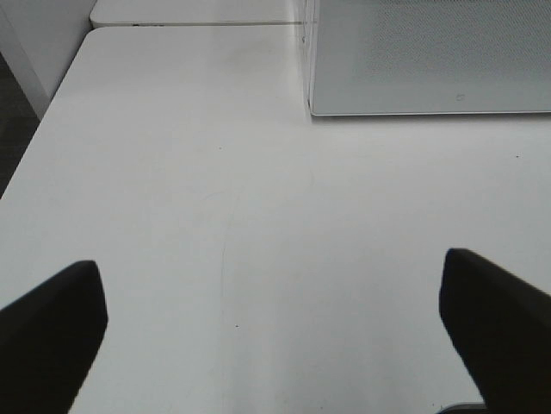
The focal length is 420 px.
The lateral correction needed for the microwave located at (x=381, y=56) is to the right.
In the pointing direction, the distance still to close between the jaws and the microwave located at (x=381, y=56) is 38.5cm.
